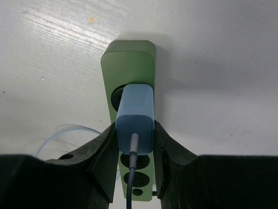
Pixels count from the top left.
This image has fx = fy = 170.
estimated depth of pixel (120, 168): 22.6 centimeters
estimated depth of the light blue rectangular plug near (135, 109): 12.0 centimeters
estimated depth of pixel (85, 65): 17.4 centimeters
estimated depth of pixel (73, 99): 20.2 centimeters
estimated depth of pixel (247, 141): 21.4 centimeters
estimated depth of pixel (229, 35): 14.3 centimeters
